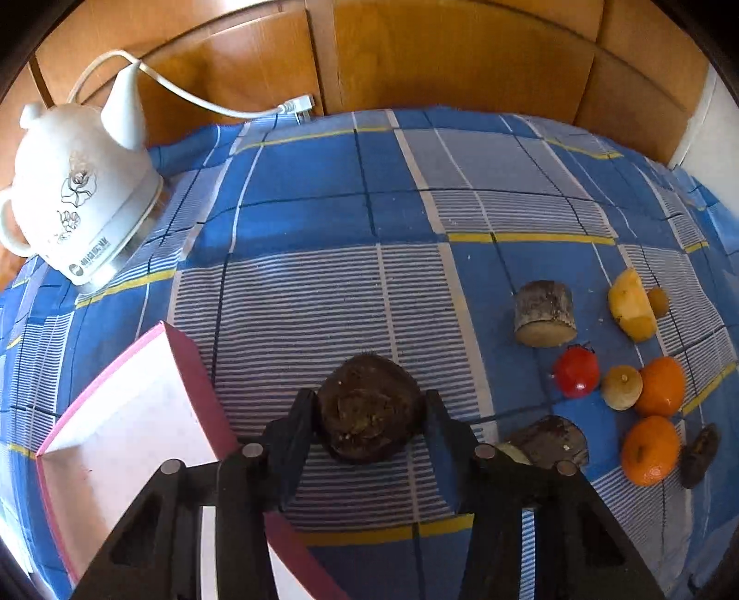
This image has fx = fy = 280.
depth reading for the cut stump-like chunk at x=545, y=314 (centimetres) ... 11.1
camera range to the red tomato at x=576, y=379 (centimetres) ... 10.7
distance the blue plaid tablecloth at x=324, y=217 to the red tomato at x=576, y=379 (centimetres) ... 17.4
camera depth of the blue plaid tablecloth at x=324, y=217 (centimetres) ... 17.4
